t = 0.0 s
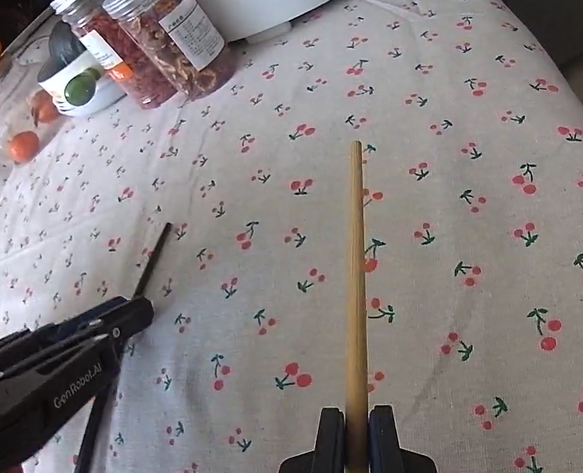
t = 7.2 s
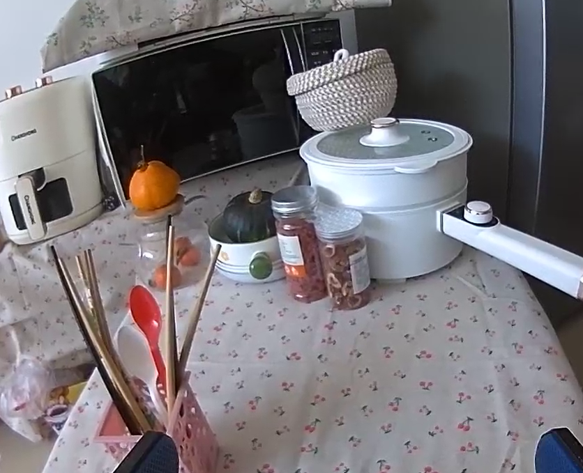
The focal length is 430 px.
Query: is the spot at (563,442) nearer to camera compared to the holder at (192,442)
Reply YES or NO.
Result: YES
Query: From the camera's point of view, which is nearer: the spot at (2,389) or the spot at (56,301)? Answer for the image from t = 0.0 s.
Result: spot at (2,389)
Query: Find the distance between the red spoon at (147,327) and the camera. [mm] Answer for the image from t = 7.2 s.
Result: 340
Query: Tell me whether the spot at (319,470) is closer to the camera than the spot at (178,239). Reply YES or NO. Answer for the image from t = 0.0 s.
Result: YES
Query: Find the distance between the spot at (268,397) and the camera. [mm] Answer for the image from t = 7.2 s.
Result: 433
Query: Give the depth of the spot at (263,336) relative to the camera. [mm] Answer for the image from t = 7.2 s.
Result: 525
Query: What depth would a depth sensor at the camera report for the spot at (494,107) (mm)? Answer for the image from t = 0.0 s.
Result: 212
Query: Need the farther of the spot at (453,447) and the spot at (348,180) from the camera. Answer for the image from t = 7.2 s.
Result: spot at (348,180)
